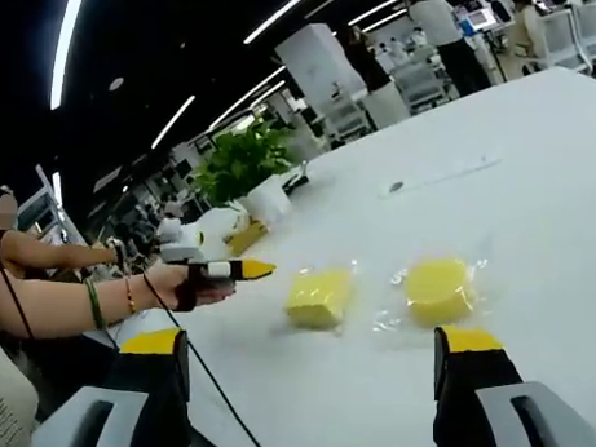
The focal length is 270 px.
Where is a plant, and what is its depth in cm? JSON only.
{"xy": [250, 155], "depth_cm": 81.5}
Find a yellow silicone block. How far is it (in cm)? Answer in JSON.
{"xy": [436, 284], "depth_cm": 27.1}
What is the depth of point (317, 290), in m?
0.386
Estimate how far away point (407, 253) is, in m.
0.399
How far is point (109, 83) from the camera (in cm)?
248.1
